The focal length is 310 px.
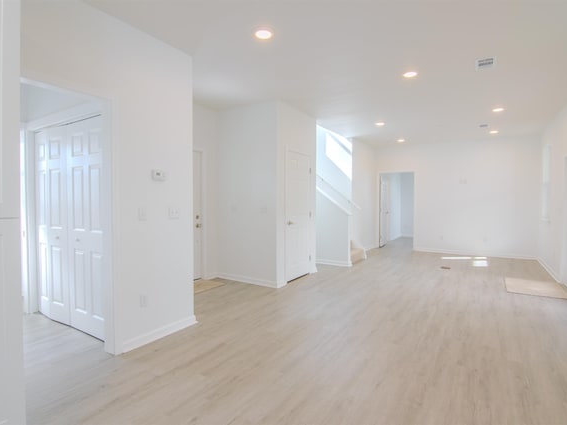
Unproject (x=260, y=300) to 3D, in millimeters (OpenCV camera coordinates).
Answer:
(-305, 1168, 4160)

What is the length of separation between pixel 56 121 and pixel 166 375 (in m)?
2.67

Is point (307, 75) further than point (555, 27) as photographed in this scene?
Yes

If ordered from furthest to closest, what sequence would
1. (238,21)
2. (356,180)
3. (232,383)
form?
1. (356,180)
2. (238,21)
3. (232,383)

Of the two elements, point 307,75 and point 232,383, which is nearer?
point 232,383

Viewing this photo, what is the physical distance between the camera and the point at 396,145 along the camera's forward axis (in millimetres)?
8496

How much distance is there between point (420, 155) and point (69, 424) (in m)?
8.56

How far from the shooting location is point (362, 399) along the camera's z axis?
2.08 metres

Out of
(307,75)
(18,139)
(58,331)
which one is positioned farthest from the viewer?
(307,75)

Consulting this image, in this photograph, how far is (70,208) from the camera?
315 centimetres

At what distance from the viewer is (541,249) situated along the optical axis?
21.9 ft

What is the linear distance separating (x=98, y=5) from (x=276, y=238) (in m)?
3.34

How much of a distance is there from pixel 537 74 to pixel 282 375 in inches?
174

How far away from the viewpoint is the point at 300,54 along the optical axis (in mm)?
3252

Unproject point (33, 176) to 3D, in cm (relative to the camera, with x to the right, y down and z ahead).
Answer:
(-280, -40, 351)

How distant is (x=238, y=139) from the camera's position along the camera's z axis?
5132 millimetres

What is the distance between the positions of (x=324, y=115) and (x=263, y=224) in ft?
7.43

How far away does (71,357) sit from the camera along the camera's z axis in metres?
2.63

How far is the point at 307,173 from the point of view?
18.1 ft

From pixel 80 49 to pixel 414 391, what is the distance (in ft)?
11.5

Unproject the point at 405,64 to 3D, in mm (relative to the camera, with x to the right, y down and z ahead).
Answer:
(1354, -1643, 3478)

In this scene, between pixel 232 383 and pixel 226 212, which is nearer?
pixel 232 383

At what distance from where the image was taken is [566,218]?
4897 millimetres
